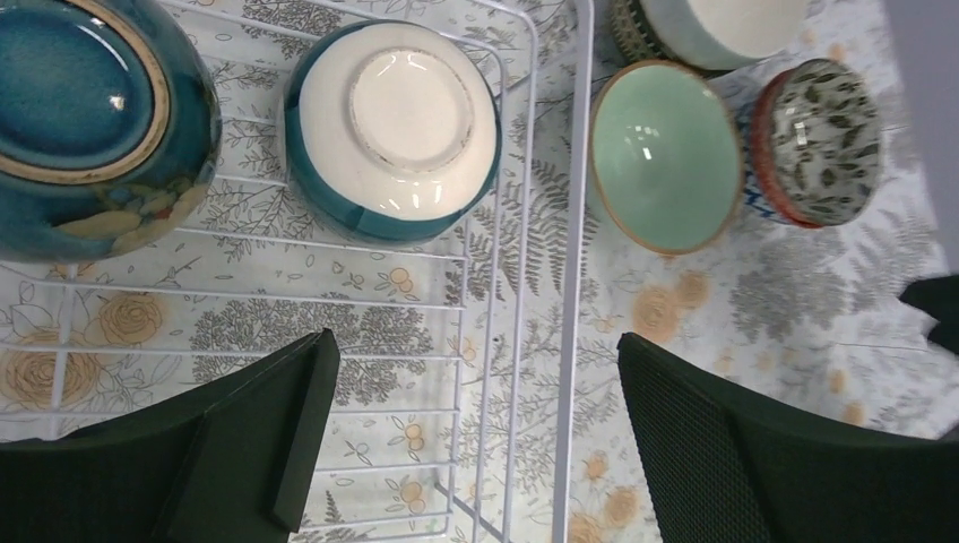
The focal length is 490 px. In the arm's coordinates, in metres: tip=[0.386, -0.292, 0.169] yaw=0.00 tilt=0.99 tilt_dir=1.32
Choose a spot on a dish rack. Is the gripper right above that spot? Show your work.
Dish rack: at (575, 226)
Going straight down, the gripper lands at: (385, 323)
Offset right in the image ≈ 0.061 m
Offset up in the image ≈ 0.045 m
Image right, in the arm's axes = (cos(yaw), sin(yaw)) = (cos(0.00), sin(0.00)) = (1.000, 0.000)
Image up, in the arm's axes = (-sin(yaw), cos(yaw)) = (0.000, 1.000)
Move = offset right × image right + offset up × image up = 0.061 × (1.000, 0.000) + 0.045 × (0.000, 1.000) = (0.061, 0.045) m
Target = tip + move = (0.386, -0.292) + (0.061, 0.045) = (0.447, -0.247) m
Length of the move = √(0.061² + 0.045²) = 0.076 m
Lined up (within 0.02 m)? 0.076 ≥ 0.02, so no
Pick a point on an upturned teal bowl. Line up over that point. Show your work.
Upturned teal bowl: at (390, 130)
Going straight down, the gripper lands at: (385, 323)
Offset right in the image ≈ -0.016 m
Offset up in the image ≈ 0.085 m
Image right, in the arm's axes = (cos(yaw), sin(yaw)) = (cos(0.00), sin(0.00)) = (1.000, 0.000)
Image up, in the arm's axes = (-sin(yaw), cos(yaw)) = (0.000, 1.000)
Move = offset right × image right + offset up × image up = -0.016 × (1.000, 0.000) + 0.085 × (0.000, 1.000) = (-0.016, 0.085) m
Target = tip + move = (0.386, -0.292) + (-0.016, 0.085) = (0.370, -0.207) m
Length of the move = √((-0.016)² + 0.085²) = 0.086 m
Lined up already (within 0.02 m)? 0.086 ≥ 0.02, so no
